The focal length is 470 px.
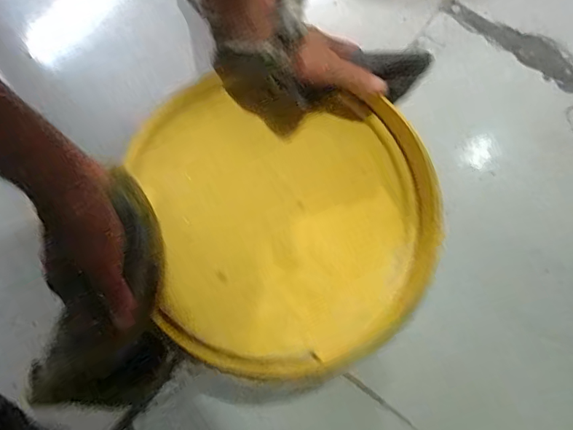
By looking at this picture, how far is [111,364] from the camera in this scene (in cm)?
39.8

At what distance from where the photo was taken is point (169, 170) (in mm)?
433

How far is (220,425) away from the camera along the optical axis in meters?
0.680

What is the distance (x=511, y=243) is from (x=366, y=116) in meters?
0.442

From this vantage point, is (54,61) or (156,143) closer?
(156,143)

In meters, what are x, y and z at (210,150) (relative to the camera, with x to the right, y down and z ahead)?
(-0.071, -0.060, 0.444)

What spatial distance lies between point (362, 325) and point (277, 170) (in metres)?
0.166

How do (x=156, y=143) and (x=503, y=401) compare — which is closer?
(x=156, y=143)

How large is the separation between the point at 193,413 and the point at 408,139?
1.626 ft

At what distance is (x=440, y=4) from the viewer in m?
0.782

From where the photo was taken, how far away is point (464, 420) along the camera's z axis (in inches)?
27.16

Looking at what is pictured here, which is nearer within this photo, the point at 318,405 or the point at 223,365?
the point at 223,365

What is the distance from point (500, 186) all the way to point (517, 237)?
8.7 centimetres

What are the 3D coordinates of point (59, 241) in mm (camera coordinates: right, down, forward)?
(-165, 19, 355)

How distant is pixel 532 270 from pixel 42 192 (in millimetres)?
695

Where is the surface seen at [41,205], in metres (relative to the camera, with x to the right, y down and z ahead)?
(-0.175, -0.007, 0.350)

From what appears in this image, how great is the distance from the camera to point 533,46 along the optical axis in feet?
2.525

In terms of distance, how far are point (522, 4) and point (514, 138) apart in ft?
0.762

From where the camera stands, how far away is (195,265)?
1.405 ft

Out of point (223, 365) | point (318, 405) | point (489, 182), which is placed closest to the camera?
point (223, 365)

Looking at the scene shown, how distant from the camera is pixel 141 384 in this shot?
40.7 centimetres

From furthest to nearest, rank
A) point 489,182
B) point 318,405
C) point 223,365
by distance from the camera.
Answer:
point 489,182 > point 318,405 > point 223,365

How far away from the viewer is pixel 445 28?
0.773 meters
